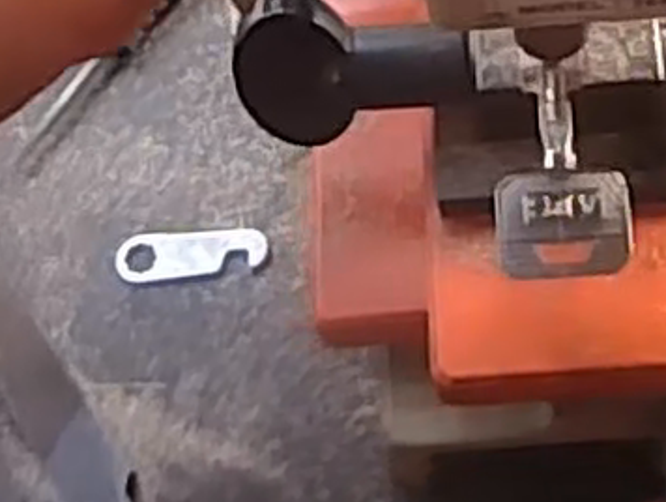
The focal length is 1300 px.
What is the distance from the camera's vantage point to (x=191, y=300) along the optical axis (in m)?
0.388

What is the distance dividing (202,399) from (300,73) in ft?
0.395

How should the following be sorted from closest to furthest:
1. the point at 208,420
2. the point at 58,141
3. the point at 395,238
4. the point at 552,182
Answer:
1. the point at 552,182
2. the point at 395,238
3. the point at 208,420
4. the point at 58,141

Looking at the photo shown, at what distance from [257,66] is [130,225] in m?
0.119

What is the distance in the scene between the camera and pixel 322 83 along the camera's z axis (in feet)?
0.974

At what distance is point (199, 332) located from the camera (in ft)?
1.263

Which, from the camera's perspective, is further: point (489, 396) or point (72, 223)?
point (72, 223)

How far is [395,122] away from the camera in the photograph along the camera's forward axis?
1.090ft

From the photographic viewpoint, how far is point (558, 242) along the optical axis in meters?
0.268

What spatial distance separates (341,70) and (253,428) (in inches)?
4.83

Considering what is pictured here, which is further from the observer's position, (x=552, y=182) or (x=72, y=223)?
(x=72, y=223)

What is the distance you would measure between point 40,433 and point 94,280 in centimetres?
4.7

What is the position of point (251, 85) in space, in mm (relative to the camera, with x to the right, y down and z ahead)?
(-18, -38, 298)

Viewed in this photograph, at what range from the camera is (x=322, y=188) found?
0.330 m

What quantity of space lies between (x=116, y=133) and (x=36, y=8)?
253 mm

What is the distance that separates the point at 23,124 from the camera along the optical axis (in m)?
0.415

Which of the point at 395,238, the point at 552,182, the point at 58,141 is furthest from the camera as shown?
the point at 58,141

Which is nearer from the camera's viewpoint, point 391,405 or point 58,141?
point 391,405

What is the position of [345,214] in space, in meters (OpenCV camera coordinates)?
(0.003, -0.009, 0.327)

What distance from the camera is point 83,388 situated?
38.1 centimetres

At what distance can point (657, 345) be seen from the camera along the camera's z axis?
288 mm

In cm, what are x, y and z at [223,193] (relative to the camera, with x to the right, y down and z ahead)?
(-3.3, -1.7, 40.1)

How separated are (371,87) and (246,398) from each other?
0.117 meters
